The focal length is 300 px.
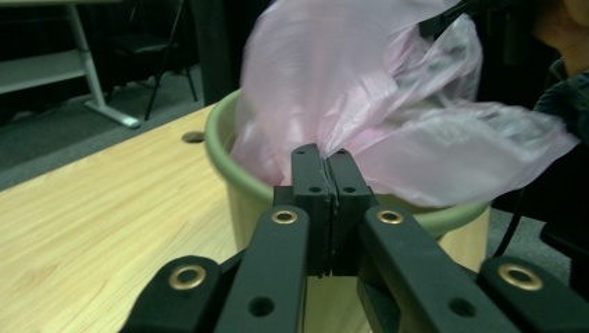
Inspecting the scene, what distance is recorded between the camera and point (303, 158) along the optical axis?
3.89 inches

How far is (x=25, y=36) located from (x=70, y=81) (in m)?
0.36

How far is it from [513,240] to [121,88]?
2.55 m

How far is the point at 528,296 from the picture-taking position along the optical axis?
0.167 feet

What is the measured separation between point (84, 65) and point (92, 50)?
208mm

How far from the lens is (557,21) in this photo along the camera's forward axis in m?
0.29

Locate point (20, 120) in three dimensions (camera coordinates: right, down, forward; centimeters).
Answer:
(-161.2, -27.2, 176.2)

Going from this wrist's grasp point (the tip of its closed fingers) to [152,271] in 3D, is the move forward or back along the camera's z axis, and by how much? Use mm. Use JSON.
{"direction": "forward", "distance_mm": 222}

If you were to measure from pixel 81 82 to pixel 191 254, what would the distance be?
7.154ft

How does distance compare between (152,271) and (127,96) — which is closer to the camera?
(152,271)

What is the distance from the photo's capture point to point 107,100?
2.04 metres

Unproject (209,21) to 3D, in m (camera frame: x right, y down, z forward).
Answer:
(-0.403, -0.694, 1.435)

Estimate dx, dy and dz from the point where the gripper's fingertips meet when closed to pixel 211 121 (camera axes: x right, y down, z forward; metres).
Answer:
(-0.071, -0.040, 0.111)

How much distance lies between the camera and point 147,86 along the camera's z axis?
2287 mm

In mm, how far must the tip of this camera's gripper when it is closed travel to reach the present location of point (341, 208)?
32

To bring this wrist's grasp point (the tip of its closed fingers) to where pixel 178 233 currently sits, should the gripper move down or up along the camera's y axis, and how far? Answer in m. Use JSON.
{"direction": "down", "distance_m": 0.080}

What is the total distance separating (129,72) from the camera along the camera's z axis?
2.18 metres

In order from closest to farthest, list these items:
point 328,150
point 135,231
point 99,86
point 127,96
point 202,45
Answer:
point 328,150 < point 135,231 < point 202,45 < point 99,86 < point 127,96

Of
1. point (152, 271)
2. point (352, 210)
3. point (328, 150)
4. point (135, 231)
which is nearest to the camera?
point (352, 210)

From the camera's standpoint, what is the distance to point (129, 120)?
5.904ft

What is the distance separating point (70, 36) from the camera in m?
1.75

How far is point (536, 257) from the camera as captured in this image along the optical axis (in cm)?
121.2

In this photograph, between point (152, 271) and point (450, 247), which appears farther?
point (450, 247)

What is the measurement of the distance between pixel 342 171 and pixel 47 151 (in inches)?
76.08

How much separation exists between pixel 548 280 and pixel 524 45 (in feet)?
1.21

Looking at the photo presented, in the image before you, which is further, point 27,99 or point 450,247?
point 27,99

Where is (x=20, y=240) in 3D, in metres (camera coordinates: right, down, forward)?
(-0.320, 0.088, 0.350)
